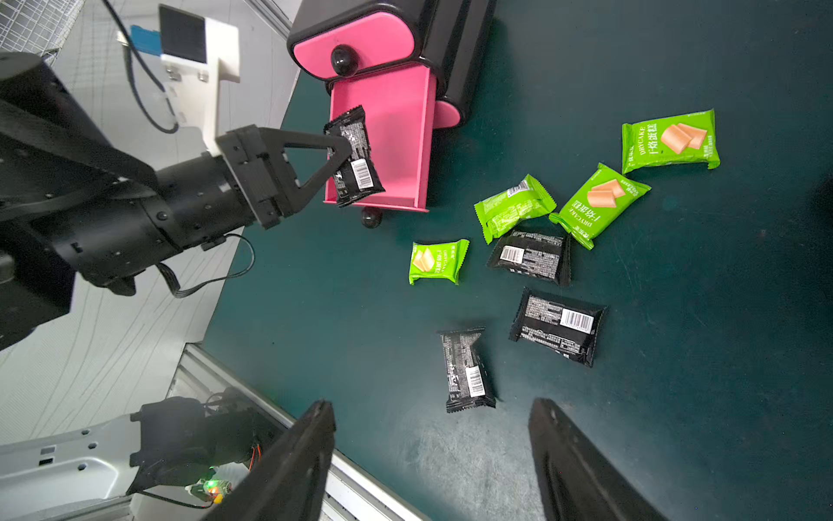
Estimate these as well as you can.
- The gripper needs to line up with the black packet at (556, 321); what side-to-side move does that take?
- 12.9cm to the right
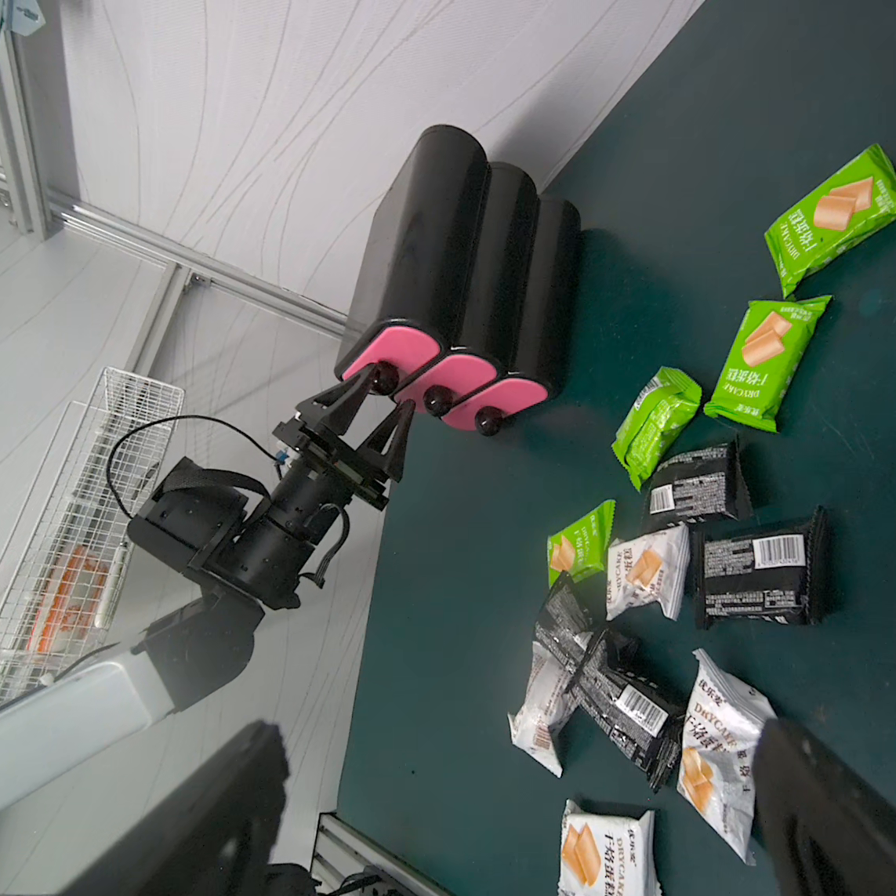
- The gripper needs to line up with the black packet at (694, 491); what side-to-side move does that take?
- 11.3cm to the right
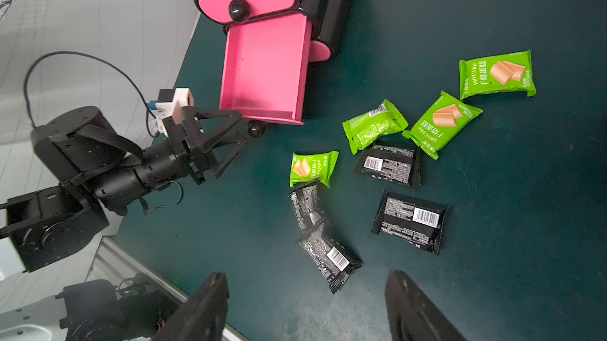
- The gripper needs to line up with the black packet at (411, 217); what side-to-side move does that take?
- 13.4cm to the right
